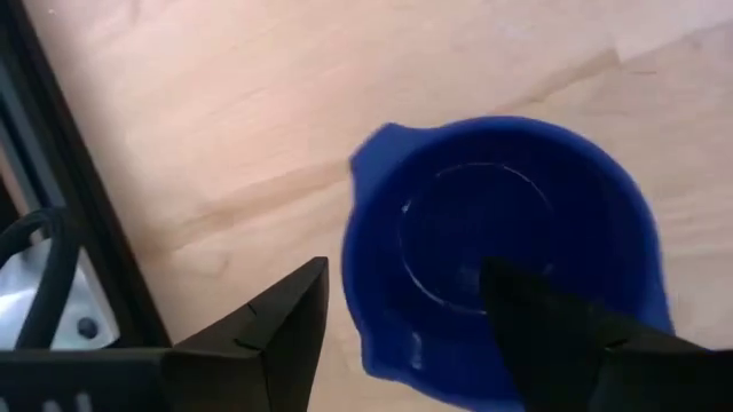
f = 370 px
### sideways offset the dark blue cup vs gripper
A rough figure will do.
Just about 1 inch to the right.

### What advance is still needed to bring the fingertips level with the dark blue cup? A rough figure will do.
About 1 inch, forward only.

